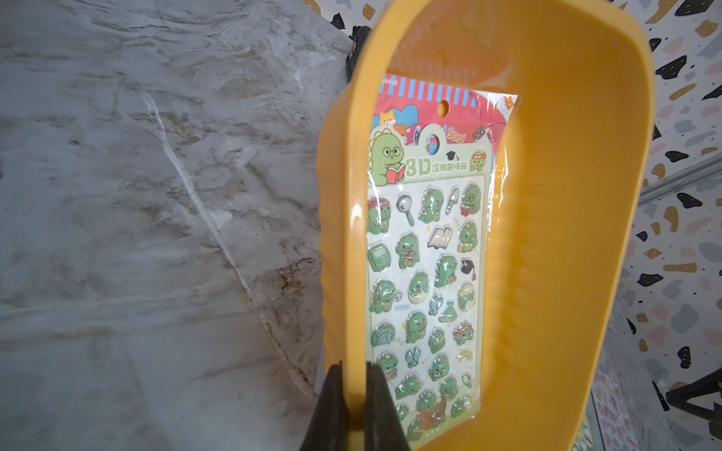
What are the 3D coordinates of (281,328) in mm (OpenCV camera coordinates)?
(-61, 71, 207)

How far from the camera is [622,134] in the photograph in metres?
0.12

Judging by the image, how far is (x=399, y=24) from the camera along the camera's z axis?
0.06 m

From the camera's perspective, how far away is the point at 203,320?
183 mm

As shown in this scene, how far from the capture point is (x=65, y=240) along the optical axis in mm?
164

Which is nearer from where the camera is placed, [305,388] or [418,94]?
[418,94]

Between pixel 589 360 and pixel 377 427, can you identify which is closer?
pixel 377 427

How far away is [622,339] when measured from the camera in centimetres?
51.8

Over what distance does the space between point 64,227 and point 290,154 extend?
18.4 centimetres

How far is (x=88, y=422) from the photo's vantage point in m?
0.14

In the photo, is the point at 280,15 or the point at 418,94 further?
the point at 280,15

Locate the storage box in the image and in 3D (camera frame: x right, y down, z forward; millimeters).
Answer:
(566,234), at (119, -1, 143)

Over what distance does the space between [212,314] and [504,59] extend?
229 millimetres

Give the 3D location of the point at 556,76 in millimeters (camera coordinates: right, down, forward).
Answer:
(96, -72, 122)

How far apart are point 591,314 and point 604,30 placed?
12.6cm

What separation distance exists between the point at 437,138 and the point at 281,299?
168 mm

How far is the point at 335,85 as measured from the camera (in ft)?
1.22

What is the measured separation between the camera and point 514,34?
101 millimetres
